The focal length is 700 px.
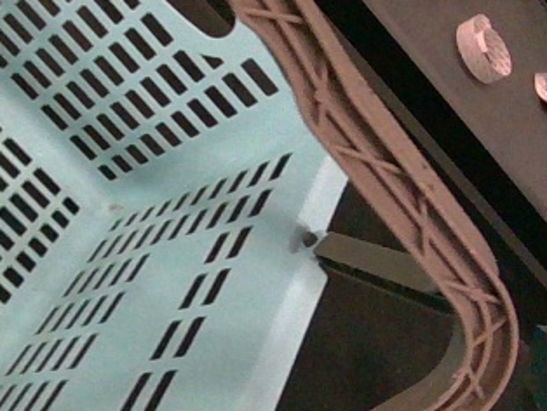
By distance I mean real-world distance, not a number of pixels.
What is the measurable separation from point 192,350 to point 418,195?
0.155 meters

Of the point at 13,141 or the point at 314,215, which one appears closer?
the point at 314,215

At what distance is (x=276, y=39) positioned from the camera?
5.87 inches

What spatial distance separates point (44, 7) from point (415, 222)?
308mm

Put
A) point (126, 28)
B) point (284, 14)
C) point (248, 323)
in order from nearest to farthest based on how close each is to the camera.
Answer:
point (284, 14)
point (248, 323)
point (126, 28)

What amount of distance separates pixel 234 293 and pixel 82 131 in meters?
0.196

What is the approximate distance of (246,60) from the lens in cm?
38.8

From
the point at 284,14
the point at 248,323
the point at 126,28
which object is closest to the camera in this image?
the point at 284,14

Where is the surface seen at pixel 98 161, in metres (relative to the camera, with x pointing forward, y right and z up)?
(0.459, -0.118, 0.030)

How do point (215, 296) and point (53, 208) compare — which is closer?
point (215, 296)

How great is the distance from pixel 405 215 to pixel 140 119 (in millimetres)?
291

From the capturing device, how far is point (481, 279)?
17.5 centimetres

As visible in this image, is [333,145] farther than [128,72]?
No

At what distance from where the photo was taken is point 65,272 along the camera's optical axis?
0.432 m

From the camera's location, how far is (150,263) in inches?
14.86

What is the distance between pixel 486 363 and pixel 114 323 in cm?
21.2

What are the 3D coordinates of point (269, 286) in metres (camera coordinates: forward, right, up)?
(0.298, -0.002, -0.034)

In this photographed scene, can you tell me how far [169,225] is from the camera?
406 mm

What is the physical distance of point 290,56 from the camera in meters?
0.151

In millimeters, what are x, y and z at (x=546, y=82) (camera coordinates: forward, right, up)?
(1268, 467, 213)

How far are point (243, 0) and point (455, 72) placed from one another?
938 mm

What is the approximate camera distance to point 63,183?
45.8cm

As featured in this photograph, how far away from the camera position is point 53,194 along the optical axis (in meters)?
0.448
